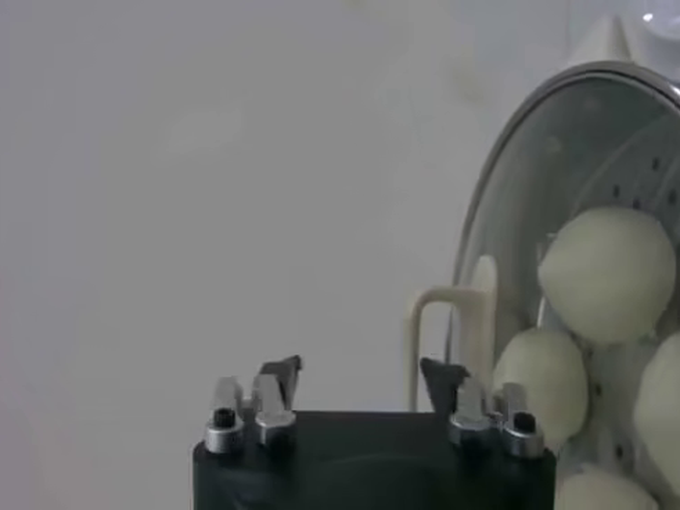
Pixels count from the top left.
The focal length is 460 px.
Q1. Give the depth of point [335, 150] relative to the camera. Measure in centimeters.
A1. 59.3 centimeters.

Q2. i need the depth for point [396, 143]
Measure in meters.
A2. 0.595 meters.

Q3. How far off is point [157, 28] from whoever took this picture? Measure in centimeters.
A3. 61.3 centimeters.

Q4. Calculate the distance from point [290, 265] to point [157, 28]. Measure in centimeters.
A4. 36.8 centimeters.

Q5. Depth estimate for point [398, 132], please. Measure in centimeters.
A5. 59.7 centimeters.

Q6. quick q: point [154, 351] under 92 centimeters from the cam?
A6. Yes.

